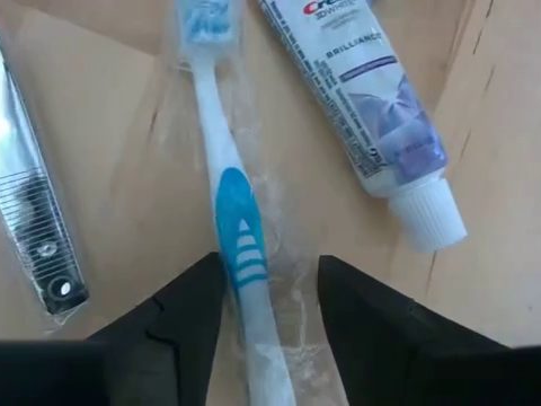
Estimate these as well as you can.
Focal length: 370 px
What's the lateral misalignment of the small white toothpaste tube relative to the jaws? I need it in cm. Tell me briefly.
Roughly 2.4 centimeters right.
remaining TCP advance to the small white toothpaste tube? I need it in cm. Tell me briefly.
0.8 centimeters.
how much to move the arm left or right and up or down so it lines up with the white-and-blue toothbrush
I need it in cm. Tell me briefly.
Move 1.3 centimeters left and 1.9 centimeters up.
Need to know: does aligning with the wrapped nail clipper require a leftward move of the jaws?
yep
